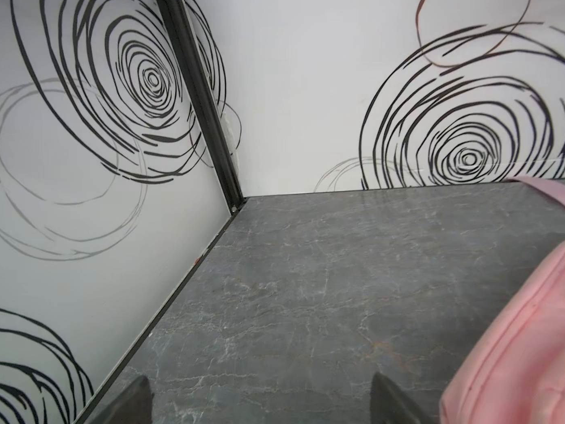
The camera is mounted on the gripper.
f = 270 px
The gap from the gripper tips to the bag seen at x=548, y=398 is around 13.9 cm.
